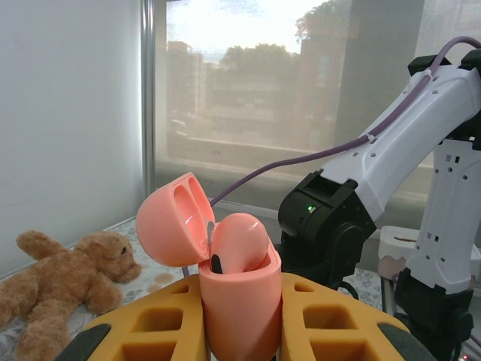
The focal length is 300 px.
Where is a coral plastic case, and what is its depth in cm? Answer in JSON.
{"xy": [174, 217], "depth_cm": 7.4}
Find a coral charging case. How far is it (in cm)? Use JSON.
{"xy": [241, 302], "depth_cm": 6.7}
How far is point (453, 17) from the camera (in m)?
0.641
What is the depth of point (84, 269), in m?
0.526
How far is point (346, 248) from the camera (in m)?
0.262
